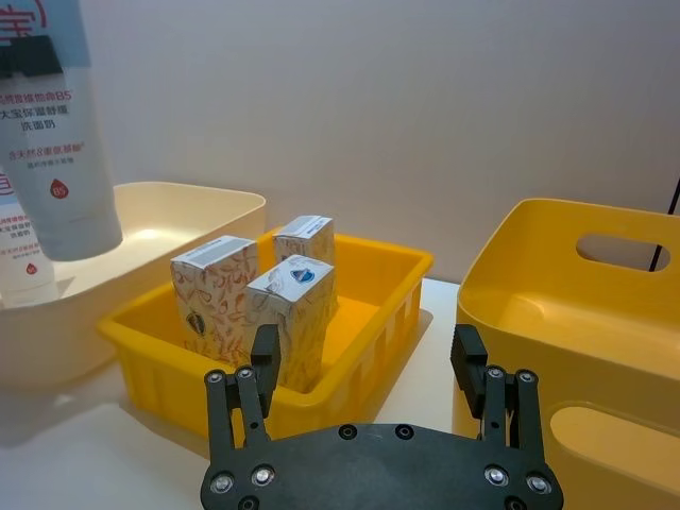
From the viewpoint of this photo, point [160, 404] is 28.9 centimeters away.
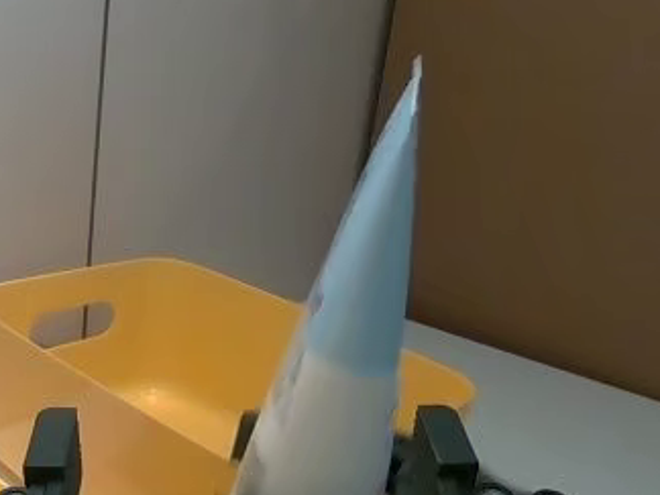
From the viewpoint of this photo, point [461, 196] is 91.4 centimeters away.
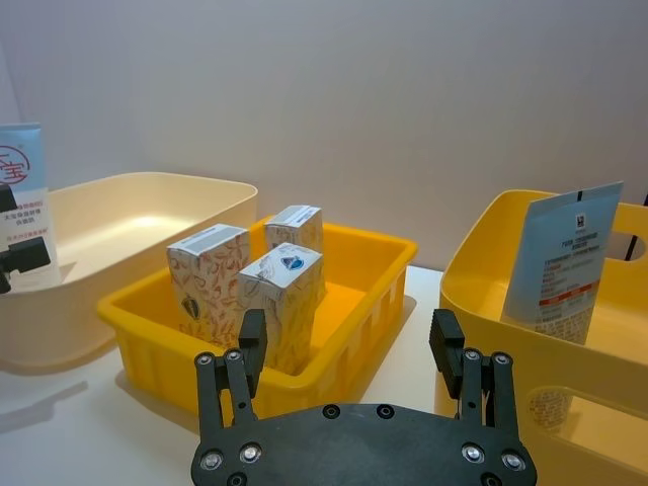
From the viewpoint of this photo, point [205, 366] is 14.5 centimeters away.
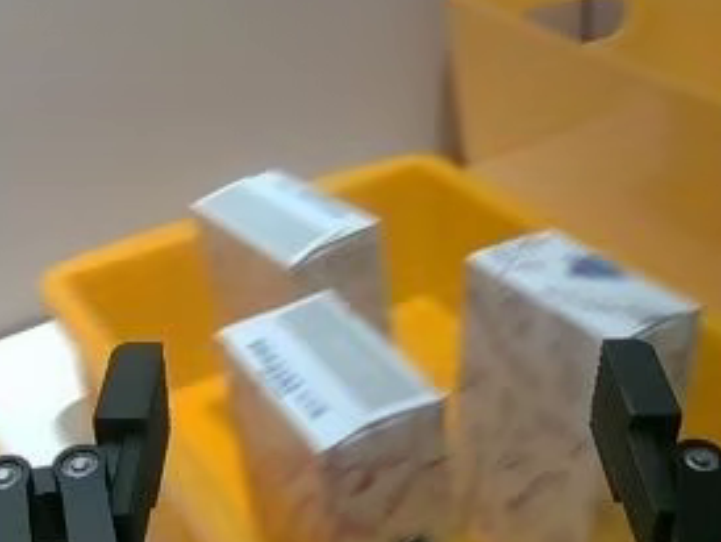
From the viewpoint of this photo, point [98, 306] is 39.6 centimeters away.
